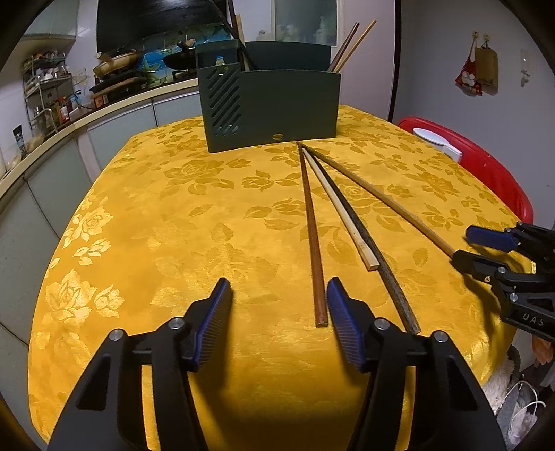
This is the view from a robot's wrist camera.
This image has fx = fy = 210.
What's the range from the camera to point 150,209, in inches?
7.6

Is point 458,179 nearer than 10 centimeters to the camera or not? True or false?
False.

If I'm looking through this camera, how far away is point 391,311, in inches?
4.4

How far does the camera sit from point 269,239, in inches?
6.3

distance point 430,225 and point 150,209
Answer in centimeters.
28.1

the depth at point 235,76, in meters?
0.220

